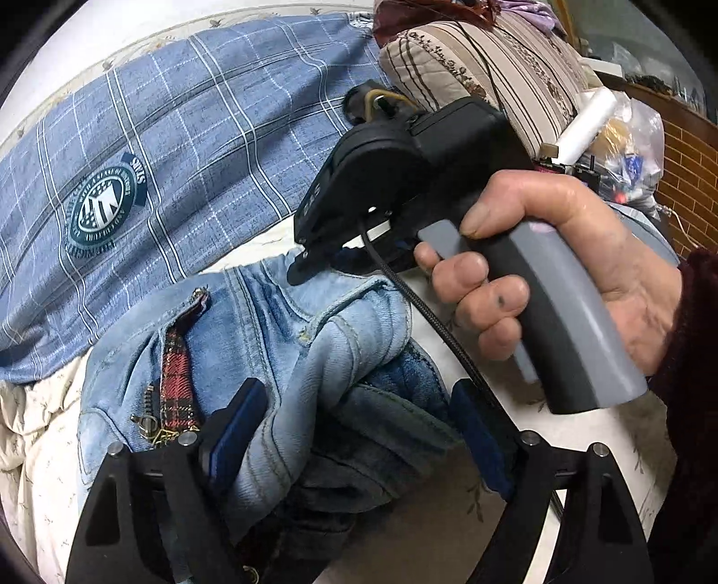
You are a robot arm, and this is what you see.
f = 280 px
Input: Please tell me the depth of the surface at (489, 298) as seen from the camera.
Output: ~93 millimeters.
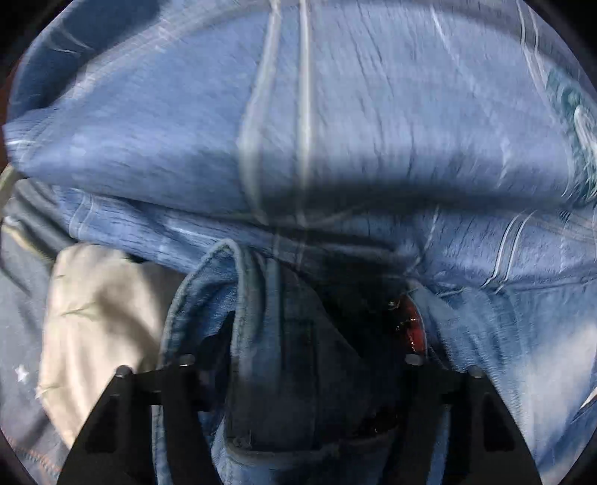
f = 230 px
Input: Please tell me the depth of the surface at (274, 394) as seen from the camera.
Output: ~75 millimeters.
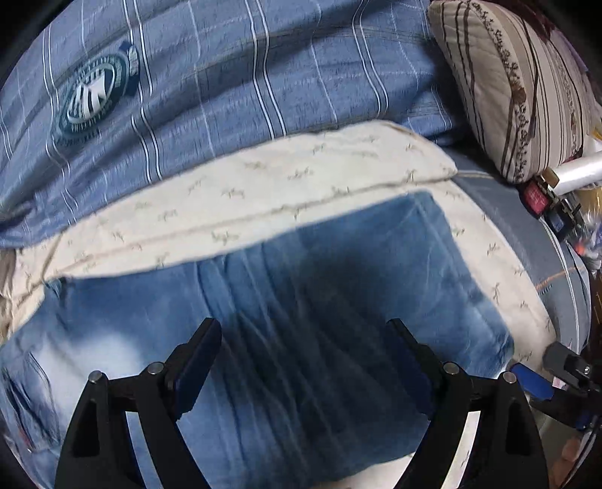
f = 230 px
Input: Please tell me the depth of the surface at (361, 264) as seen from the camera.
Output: ~151 millimeters.
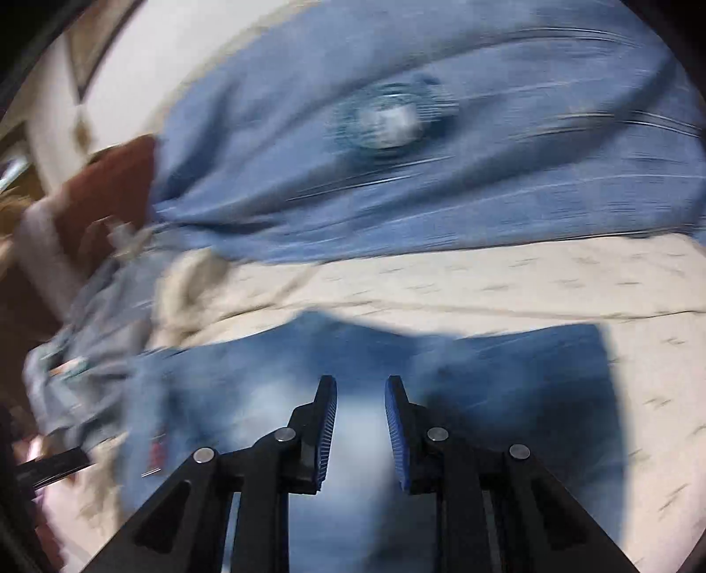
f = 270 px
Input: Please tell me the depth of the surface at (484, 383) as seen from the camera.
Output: ~156 millimeters.
